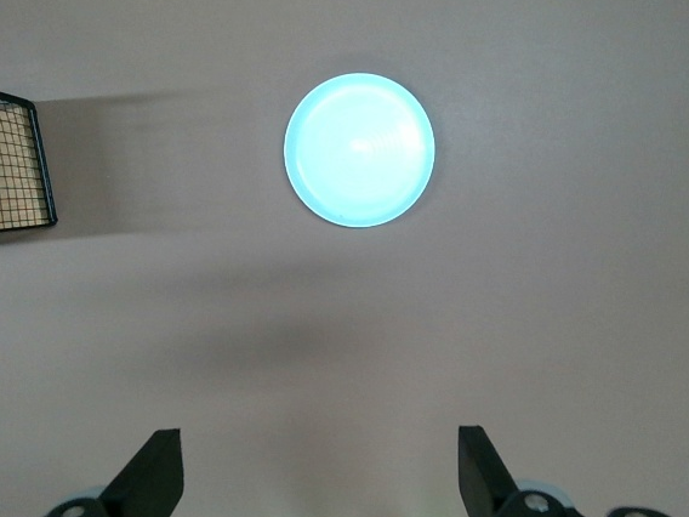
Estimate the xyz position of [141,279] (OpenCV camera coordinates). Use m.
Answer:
(-0.273, 0.029, 0.632)

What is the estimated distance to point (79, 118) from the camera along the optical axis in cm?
60.1

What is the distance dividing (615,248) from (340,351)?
38.5 cm

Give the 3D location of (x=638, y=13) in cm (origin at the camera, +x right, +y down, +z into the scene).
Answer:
(35.2, -29.2, 55.5)

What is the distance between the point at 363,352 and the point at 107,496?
53.2 cm

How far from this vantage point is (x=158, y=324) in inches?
25.24

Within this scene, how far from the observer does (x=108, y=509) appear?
0.11 metres

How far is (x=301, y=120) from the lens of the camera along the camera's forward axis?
0.59 meters

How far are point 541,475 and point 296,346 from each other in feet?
1.29

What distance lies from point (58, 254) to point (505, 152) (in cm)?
60.1

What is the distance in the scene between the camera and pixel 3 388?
0.67 metres

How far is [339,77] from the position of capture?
57.7cm

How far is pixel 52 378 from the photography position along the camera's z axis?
0.66m

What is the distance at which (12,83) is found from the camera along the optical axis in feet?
1.95

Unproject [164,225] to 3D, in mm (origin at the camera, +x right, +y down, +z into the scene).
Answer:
(-236, -44, 619)

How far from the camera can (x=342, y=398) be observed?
25.48 inches

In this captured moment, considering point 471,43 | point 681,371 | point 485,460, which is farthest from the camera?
point 681,371

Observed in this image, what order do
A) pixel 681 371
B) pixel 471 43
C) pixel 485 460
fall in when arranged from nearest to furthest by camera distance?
pixel 485 460
pixel 471 43
pixel 681 371

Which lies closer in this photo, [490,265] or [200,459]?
[490,265]

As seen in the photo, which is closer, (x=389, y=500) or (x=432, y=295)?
(x=432, y=295)

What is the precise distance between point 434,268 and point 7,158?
55.9 centimetres

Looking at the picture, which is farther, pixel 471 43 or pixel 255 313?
pixel 255 313

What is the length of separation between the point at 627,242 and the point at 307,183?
0.42m
